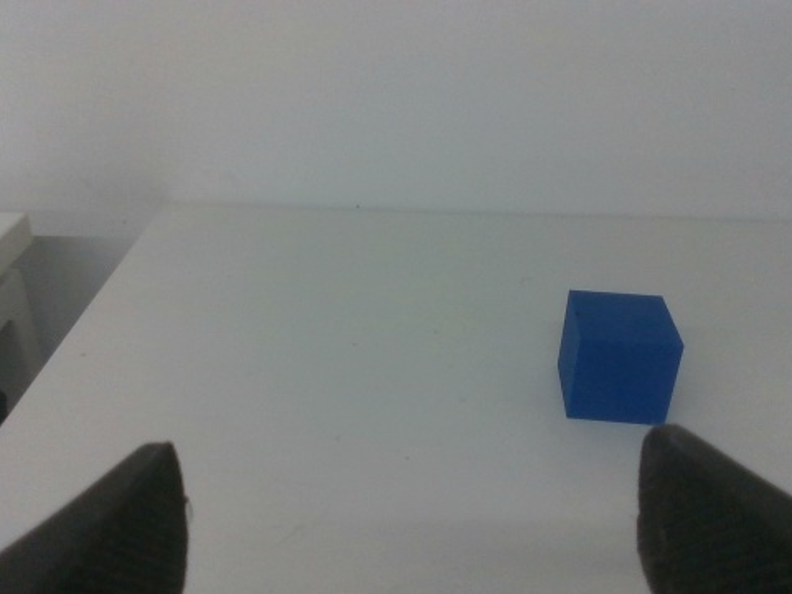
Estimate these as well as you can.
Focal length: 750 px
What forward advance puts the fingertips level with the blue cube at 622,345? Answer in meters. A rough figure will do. 0.23 m ahead.
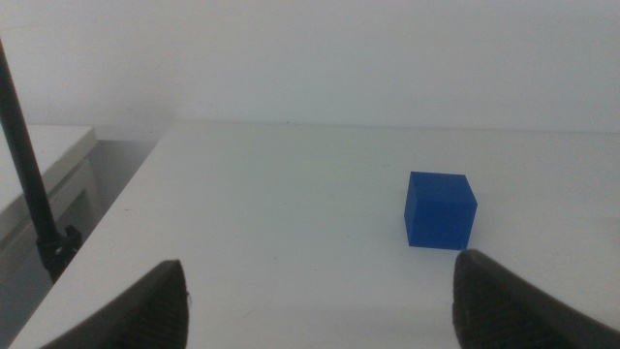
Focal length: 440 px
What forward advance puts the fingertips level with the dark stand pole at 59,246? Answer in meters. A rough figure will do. 0.27 m ahead.
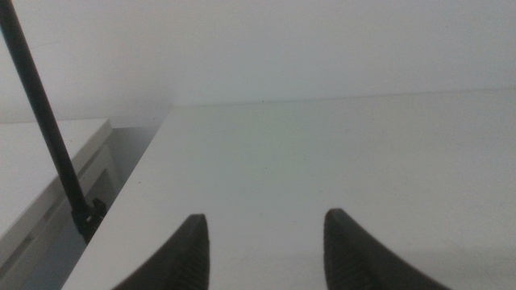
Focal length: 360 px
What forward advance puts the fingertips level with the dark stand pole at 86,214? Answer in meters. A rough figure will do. 0.28 m ahead.
